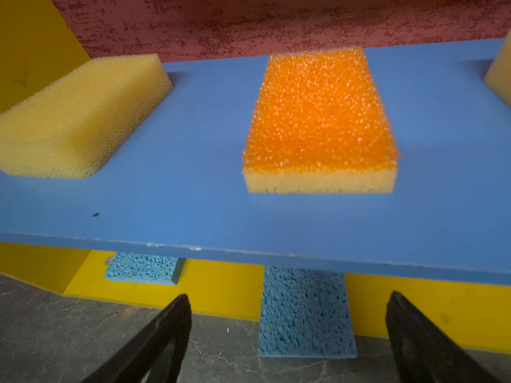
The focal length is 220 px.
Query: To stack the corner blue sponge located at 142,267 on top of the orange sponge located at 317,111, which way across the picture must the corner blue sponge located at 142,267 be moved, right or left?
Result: Right
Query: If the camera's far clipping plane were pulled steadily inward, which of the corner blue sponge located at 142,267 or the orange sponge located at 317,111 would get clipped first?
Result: The corner blue sponge
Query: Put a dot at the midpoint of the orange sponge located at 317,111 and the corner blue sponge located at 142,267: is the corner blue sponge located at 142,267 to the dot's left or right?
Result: Left
